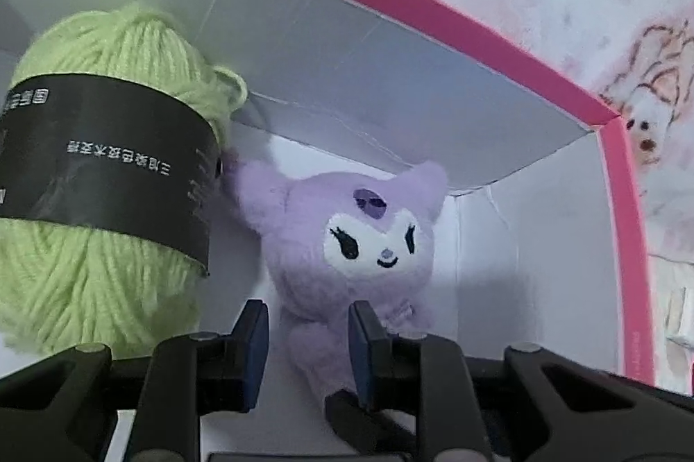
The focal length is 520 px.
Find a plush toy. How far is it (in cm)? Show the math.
Location: (339, 238)
Endpoints: (332, 393), (336, 173)
Size in pixels = sqrt((336 - 332)^2 + (393 - 173)^2) = 220 px
Actual size ≈ 8.5 cm
Depth = focal length * actual size / size in pixels = 520 * 8.5 / 220 = 20.1 cm
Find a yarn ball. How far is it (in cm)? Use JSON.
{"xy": [46, 285], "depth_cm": 12.0}
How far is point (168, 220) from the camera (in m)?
0.136
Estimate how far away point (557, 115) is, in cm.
19.0
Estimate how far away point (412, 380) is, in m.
0.101
